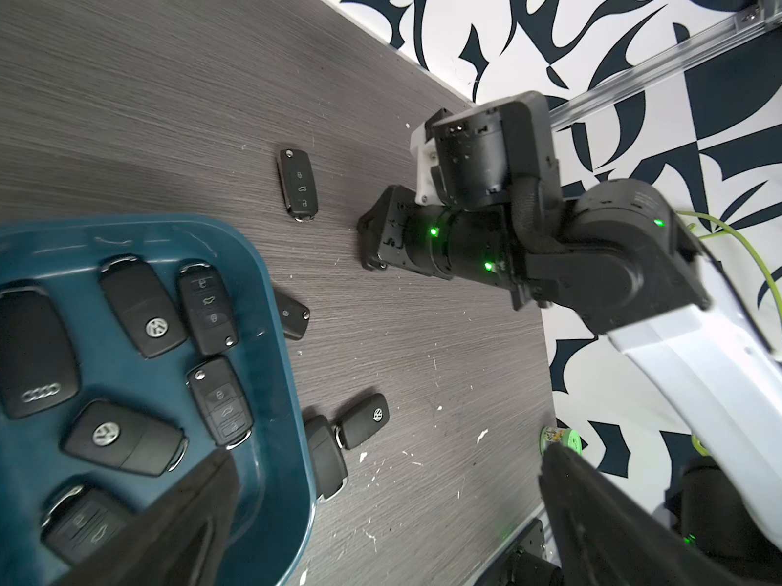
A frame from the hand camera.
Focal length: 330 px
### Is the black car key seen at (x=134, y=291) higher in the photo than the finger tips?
yes

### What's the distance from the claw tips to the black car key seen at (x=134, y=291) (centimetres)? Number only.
22

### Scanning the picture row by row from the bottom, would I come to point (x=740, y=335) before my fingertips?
no

